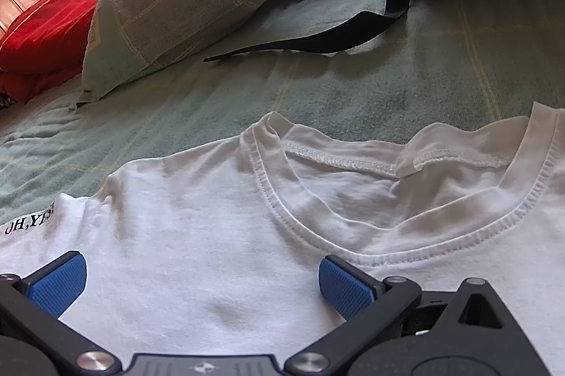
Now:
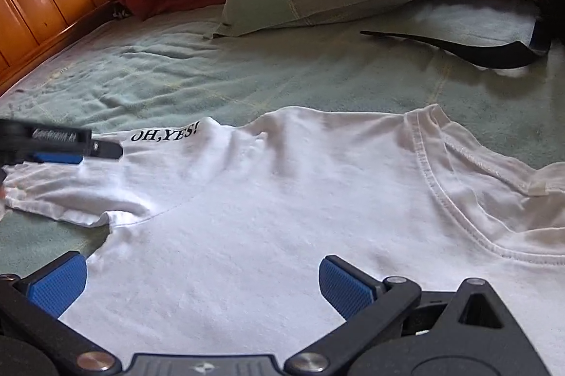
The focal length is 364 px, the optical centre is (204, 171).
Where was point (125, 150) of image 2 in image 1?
[0, 245]
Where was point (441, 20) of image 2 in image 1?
[288, 20]
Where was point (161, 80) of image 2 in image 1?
[33, 164]
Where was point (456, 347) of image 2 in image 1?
on the gripper
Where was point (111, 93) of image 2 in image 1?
out of view
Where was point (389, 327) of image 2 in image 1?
on the gripper
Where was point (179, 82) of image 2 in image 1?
[46, 162]
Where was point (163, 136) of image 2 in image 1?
[30, 223]
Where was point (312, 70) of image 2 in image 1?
[159, 115]
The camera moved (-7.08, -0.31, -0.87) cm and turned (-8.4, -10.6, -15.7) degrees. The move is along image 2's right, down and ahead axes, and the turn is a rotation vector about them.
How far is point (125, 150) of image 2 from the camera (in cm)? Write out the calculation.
In image 1: (0, 245)
Lens distortion: too large to triangulate
Estimated depth: about 38.1 cm
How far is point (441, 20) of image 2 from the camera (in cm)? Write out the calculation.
In image 1: (288, 20)
Lens distortion: too large to triangulate
Estimated depth: about 34.0 cm
